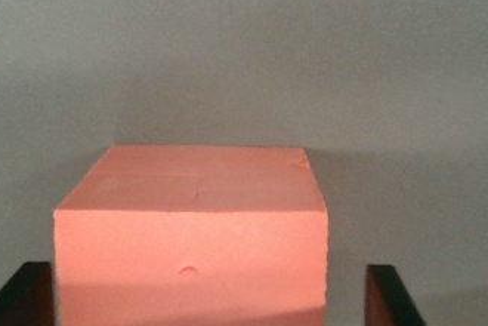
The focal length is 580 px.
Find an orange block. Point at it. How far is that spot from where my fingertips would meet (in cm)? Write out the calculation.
Where the fingertips would meet: at (208, 300), depth ≈ 16.4 cm
Orange block: at (191, 248), depth ≈ 12.8 cm
Forward = object depth - fingertip depth = 12.8 - 16.4 = -3.6 cm
Right of the fingertips ≈ -0.1 cm
Down from the fingertips ≈ -2.5 cm
Total distance = √(forward² + right² + down²) = √((-3.6)² + (-0.1)² + (-2.5)²) = 4.4 cm
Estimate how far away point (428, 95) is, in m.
0.183
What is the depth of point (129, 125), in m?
0.186
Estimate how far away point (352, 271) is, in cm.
19.2
